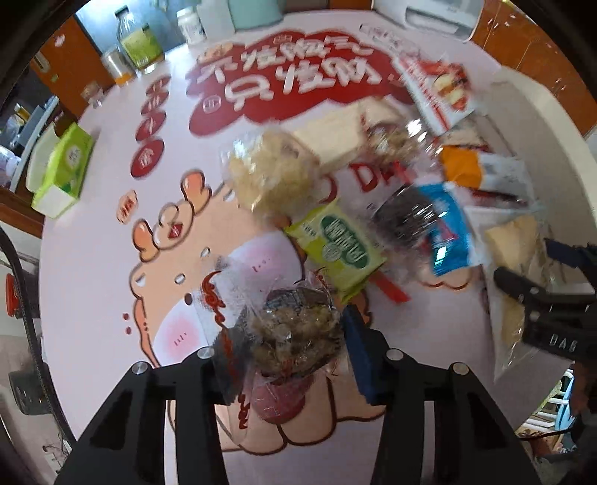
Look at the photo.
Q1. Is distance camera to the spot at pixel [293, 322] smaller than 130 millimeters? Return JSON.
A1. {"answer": true}

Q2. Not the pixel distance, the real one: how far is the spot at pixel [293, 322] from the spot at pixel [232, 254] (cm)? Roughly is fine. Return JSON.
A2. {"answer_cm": 10}

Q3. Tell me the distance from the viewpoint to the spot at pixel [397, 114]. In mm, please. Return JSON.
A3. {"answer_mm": 186}

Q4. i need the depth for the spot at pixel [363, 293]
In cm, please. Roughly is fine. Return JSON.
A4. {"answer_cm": 16}

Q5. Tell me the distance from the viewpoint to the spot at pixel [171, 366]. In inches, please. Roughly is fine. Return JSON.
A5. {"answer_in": 3}

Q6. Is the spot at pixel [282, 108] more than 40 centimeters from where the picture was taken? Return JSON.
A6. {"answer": false}

